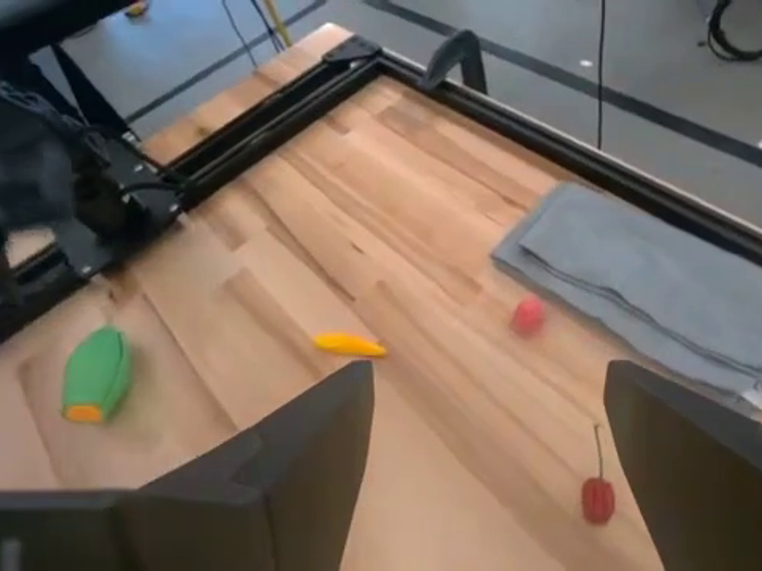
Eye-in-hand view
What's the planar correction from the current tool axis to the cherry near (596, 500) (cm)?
8.7 cm right and 19.4 cm down.

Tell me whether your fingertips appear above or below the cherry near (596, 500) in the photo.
Above.

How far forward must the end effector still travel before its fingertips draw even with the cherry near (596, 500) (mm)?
172 mm.

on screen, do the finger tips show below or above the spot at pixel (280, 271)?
Below.

